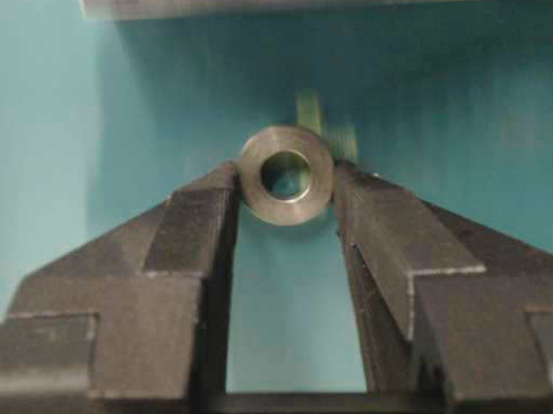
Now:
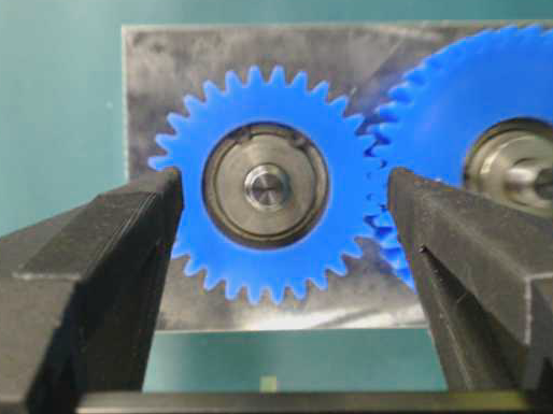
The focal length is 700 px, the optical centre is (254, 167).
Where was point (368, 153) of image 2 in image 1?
moved
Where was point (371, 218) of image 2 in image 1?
moved
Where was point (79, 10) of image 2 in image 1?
out of view
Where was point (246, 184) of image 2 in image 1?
moved
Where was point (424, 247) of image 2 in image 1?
on the gripper
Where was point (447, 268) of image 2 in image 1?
on the gripper
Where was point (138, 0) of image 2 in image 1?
out of view
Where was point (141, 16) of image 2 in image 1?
out of view
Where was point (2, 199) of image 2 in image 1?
out of view
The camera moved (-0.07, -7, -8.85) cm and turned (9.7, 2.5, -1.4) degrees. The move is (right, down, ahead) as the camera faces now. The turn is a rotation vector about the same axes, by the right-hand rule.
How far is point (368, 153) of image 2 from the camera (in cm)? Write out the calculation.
Same point in image 1: it moved, so can't triangulate
Estimated depth ~ 19.1 cm
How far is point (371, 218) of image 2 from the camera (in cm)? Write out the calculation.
Same point in image 1: it moved, so can't triangulate
Estimated depth ~ 19.0 cm
